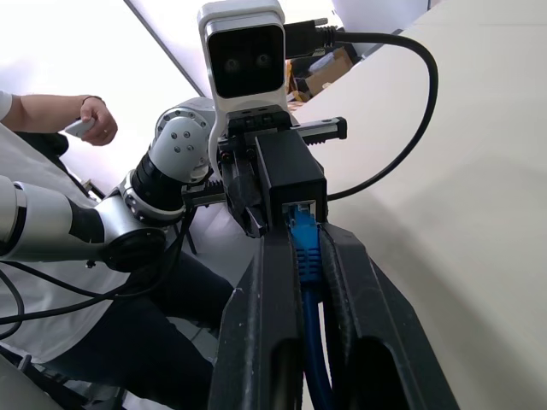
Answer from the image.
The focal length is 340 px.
What's the z-distance of point (189, 114) from the camera?
28.2 cm
Now find how far point (189, 114) is from point (173, 371).
55.6 cm
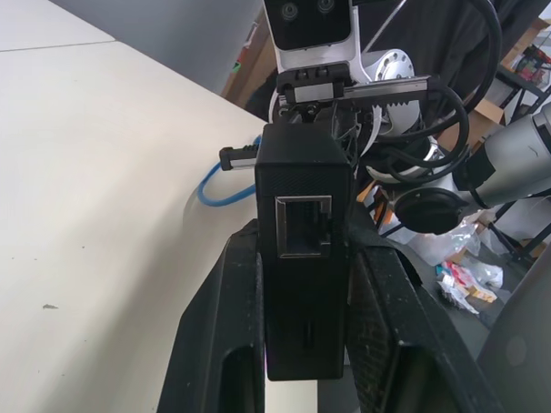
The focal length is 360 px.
What's the z-distance of the box at (305, 220) from the camera?
7.9 cm
Now find how far point (133, 145) is from the box at (305, 220).
32.3 cm
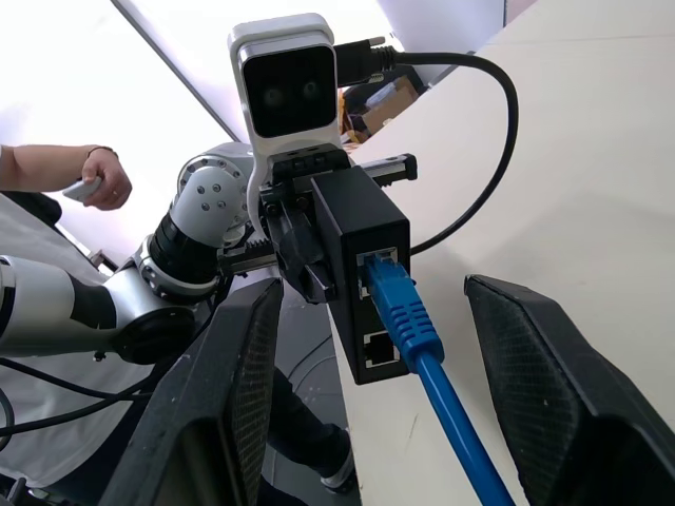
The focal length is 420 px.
What's the z-distance of the small black box at (359, 265) from the camera?
12.7 cm
Now find how far the small black box at (359, 265) is from point (289, 135).
8.1 cm
